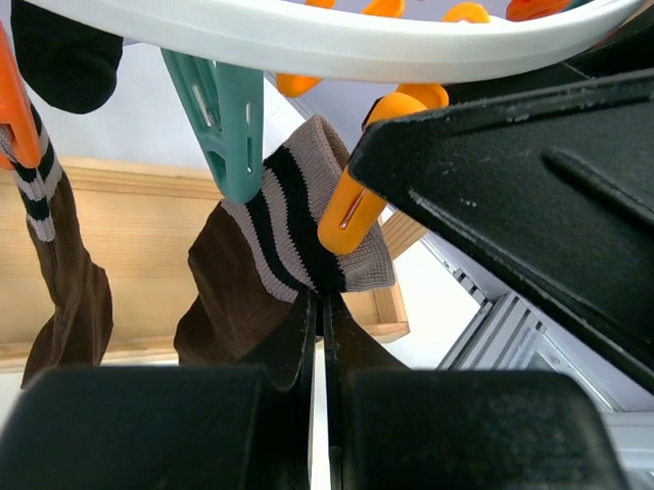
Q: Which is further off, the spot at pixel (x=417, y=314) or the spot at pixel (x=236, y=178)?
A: the spot at pixel (x=417, y=314)
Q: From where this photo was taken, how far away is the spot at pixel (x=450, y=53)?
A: 98 millimeters
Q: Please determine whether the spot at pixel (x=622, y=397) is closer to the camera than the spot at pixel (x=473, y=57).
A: no
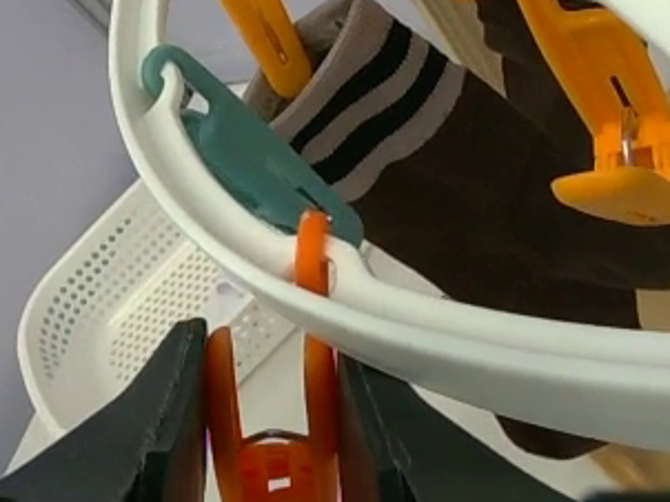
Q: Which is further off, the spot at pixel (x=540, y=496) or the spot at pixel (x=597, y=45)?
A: the spot at pixel (x=597, y=45)
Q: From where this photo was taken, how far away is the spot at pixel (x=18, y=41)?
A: 900 millimeters
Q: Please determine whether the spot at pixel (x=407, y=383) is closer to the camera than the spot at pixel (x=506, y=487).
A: no
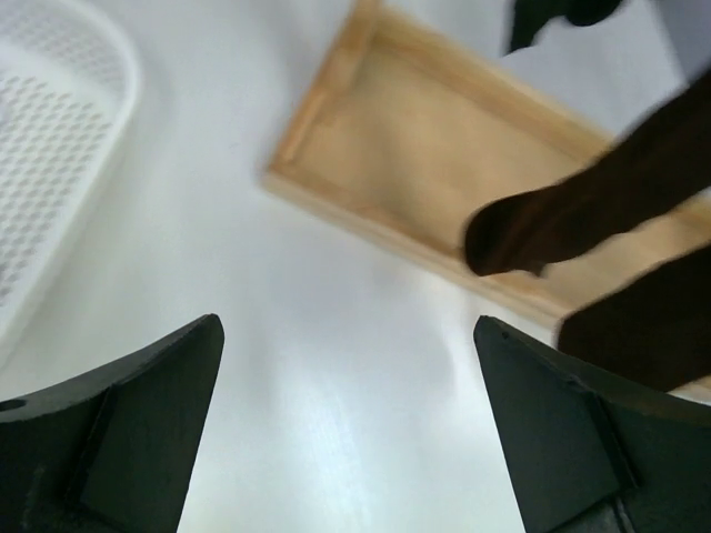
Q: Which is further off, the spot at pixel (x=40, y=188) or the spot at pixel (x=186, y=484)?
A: the spot at pixel (x=40, y=188)
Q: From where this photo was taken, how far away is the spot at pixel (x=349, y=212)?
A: 405 millimeters
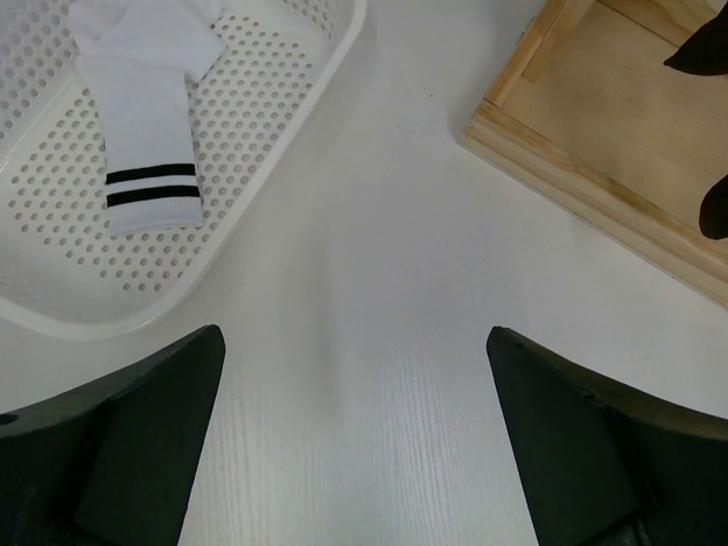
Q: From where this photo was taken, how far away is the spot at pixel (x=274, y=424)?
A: 351 millimeters
